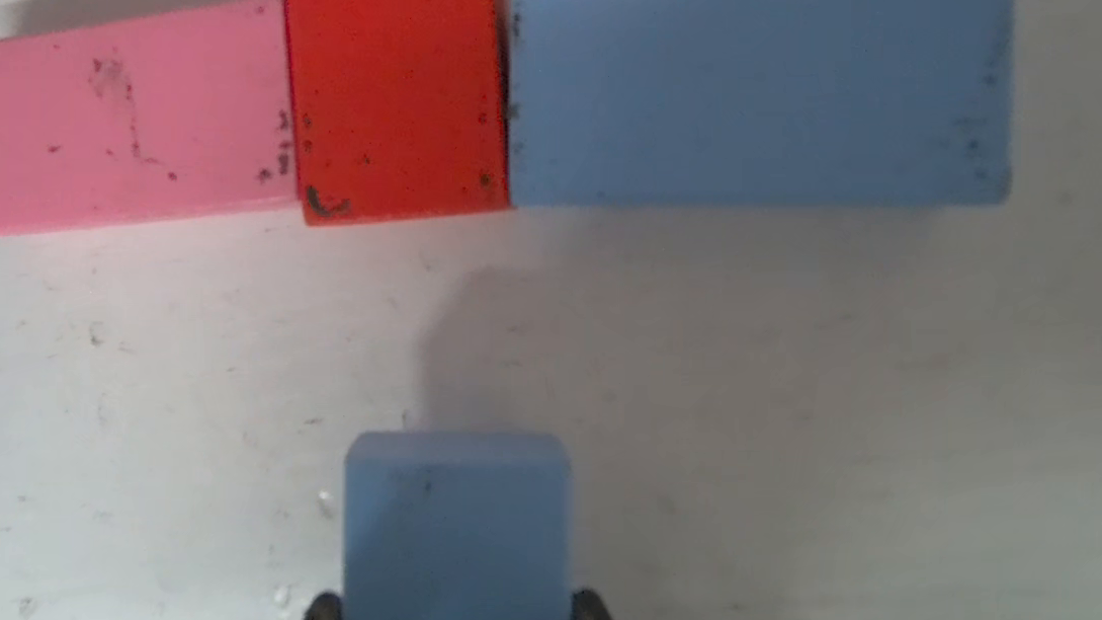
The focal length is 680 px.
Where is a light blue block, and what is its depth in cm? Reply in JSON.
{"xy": [810, 84], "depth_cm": 8.5}
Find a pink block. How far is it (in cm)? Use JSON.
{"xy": [121, 123], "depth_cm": 10.2}
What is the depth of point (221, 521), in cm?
11.8
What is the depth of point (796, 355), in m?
0.100
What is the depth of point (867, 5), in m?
0.083
